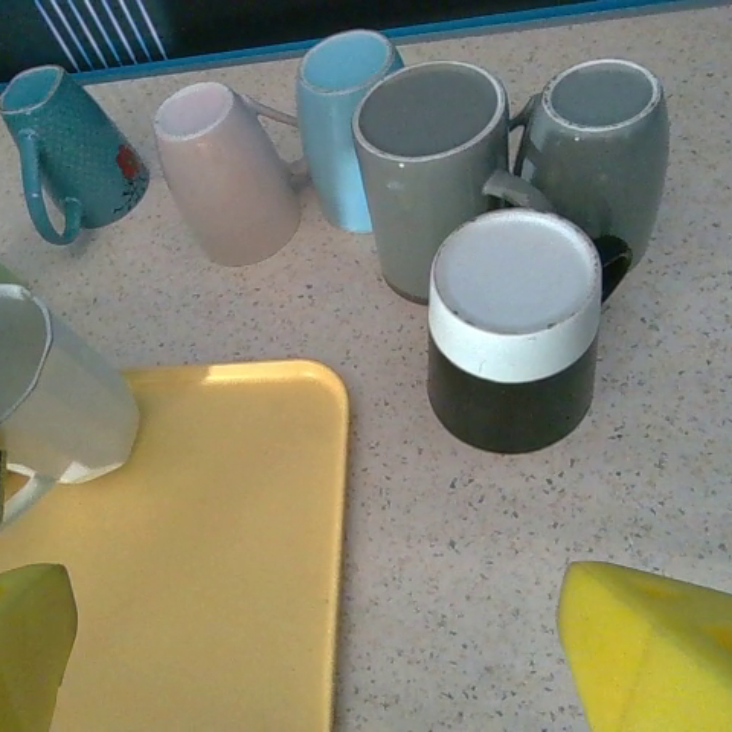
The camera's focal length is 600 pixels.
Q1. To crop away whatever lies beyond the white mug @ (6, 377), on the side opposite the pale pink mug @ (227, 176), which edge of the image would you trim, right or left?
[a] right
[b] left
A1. b

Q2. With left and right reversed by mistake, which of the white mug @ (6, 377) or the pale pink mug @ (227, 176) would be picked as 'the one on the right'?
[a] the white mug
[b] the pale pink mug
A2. a

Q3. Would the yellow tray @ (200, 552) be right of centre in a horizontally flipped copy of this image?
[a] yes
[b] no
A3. a

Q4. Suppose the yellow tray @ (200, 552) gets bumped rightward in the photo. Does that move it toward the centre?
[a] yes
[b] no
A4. a

